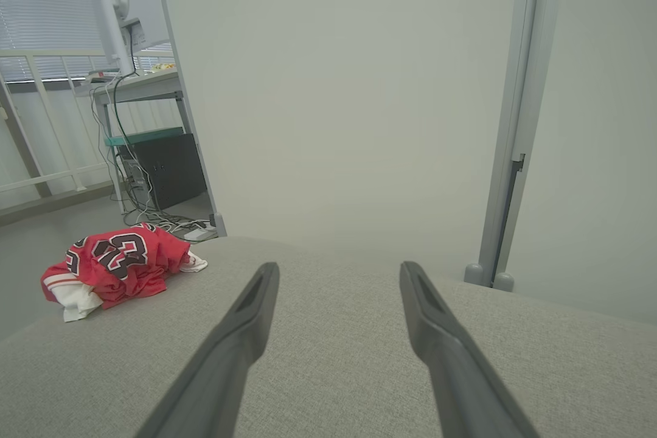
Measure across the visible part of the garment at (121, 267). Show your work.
Actual size ~ 10.0 cm
Edge pixels: (110, 232), (131, 297)
Apparent size = sqrt((131 - 110)**2 + (297 - 232)**2) = 68 px
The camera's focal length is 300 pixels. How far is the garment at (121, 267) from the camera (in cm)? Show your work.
Distance from the camera = focal length * actual size / apparent size = 300 * 10.0 / 68 = 44.1 cm
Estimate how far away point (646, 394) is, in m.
0.251
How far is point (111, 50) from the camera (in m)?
1.377
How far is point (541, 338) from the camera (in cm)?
32.5
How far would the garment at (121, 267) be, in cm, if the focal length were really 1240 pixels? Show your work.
Distance from the camera = focal length * actual size / apparent size = 1240 * 10.0 / 68 = 182.4 cm
